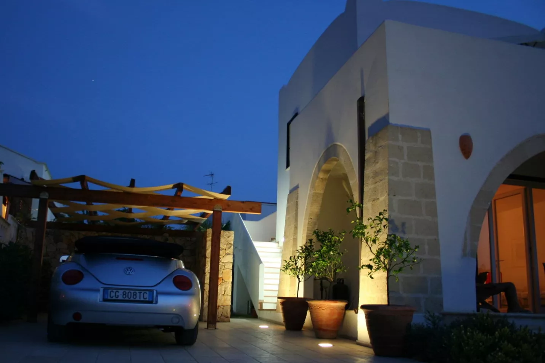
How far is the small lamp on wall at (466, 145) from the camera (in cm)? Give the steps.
Edge pixels: (463, 133), (469, 158)
Real size ≈ 36.5 cm
Size in the image = √((469 - 463)² + (158 - 133)²) = 26 px
Focal length ≈ 480 px
Depth = focal length · real size / size in the image = 480 · 36.5 / 26 = 673.8 cm
